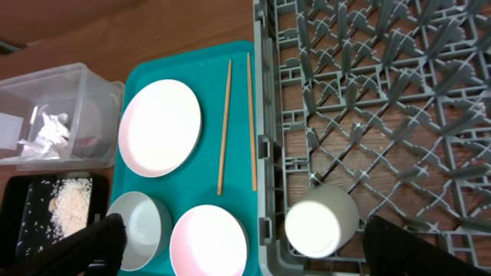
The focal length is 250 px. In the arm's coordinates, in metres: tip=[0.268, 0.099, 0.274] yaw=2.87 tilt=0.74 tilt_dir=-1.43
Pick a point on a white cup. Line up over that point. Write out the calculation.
White cup: at (323, 218)
Where the gripper would land: (300, 209)
Error right in the picture ≈ 0.021 m
Error up in the picture ≈ -0.008 m
Picture right, in the arm's axes = (cos(yaw), sin(yaw)) = (cos(2.87), sin(2.87)) = (-0.963, 0.268)
Picture up, in the arm's axes = (-sin(yaw), cos(yaw)) = (-0.268, -0.963)
Move = error right · picture right + error up · picture up = 0.021 · (-0.963, 0.268) + (-0.008) · (-0.268, -0.963) = (-0.018, 0.013) m
Target = tip + move = (0.268, 0.099) + (-0.018, 0.013) = (0.250, 0.112) m
Distance to move = √((-0.018)² + 0.013²) = 0.022 m
Lined up already (within 0.02 m)? 0.022 ≥ 0.02, so no
